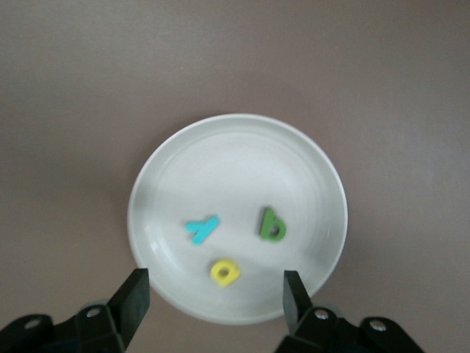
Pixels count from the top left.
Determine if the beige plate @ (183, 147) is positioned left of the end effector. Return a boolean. true
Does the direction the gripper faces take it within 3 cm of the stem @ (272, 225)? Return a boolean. false
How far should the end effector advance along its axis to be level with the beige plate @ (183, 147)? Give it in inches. 4.0 in
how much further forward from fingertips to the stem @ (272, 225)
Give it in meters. 0.114 m
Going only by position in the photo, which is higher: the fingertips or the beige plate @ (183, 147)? the beige plate @ (183, 147)
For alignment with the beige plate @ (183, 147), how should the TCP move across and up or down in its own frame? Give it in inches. left 1.4 in, up 3.0 in
